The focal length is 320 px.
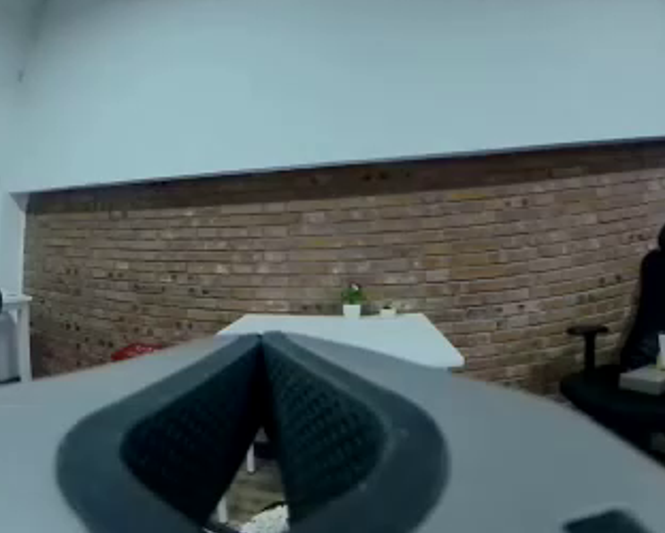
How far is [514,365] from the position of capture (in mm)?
1515

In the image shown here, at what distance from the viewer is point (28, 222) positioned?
169.6 centimetres

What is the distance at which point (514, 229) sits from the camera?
1.473m

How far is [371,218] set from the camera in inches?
59.72

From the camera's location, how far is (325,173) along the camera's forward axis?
1516mm

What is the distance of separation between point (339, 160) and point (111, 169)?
1.262 metres

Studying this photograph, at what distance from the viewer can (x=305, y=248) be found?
5.076 ft

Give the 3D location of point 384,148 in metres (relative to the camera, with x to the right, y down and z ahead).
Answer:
(0.241, -0.498, 1.352)

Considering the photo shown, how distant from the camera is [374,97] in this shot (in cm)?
133.2

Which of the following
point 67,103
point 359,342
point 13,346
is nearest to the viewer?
point 359,342

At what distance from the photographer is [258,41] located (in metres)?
1.338

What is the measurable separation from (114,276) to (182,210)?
60.8 centimetres

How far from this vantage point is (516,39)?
1.262 meters

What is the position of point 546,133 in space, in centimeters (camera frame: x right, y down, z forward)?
(99.0, -52.3, 129.6)

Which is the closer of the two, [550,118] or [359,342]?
[359,342]

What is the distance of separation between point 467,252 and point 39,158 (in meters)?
2.613

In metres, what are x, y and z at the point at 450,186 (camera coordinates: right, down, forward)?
(0.558, -0.346, 1.478)

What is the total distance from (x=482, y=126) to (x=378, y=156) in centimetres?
48.8

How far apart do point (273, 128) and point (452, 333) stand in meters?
1.247

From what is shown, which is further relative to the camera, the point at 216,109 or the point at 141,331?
the point at 141,331

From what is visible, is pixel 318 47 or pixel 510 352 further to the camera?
pixel 510 352

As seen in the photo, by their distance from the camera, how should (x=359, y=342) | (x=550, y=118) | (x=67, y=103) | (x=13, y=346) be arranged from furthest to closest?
(x=13, y=346) → (x=67, y=103) → (x=550, y=118) → (x=359, y=342)

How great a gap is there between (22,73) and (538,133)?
3498 millimetres
